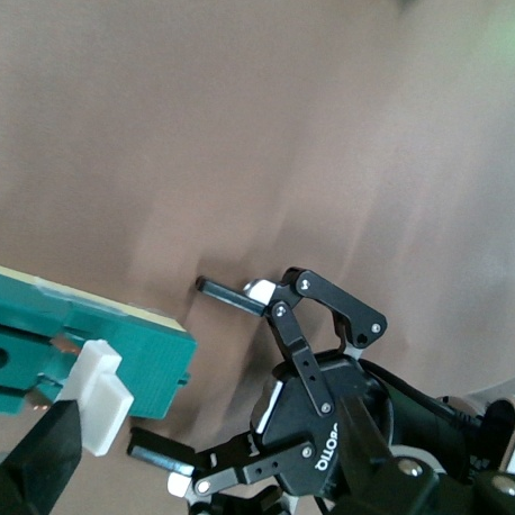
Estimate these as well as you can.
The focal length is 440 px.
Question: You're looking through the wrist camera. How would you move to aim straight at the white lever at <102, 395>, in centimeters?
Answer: 3.5 cm to the left and 1.2 cm up, then it's aligned.

